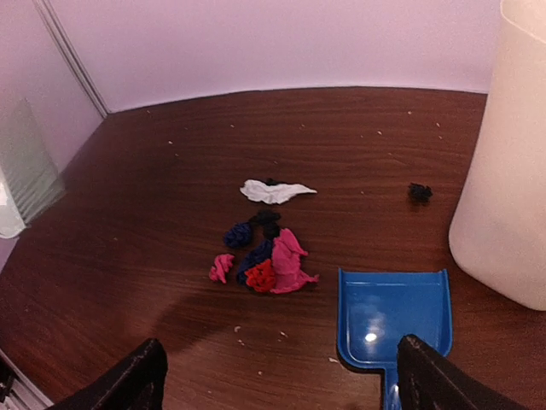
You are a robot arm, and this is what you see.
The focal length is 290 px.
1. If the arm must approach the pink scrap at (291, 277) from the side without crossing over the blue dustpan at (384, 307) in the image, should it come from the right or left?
left
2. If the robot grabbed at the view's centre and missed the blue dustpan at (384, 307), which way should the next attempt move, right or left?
right
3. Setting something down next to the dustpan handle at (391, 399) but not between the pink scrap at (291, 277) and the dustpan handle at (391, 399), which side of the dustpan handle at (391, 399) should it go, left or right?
right
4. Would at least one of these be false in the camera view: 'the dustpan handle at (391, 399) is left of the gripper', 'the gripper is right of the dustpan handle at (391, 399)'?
yes
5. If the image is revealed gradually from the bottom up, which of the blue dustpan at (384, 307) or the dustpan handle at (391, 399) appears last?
the blue dustpan
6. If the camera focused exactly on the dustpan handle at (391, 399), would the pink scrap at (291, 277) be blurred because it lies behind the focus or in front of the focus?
behind the focus
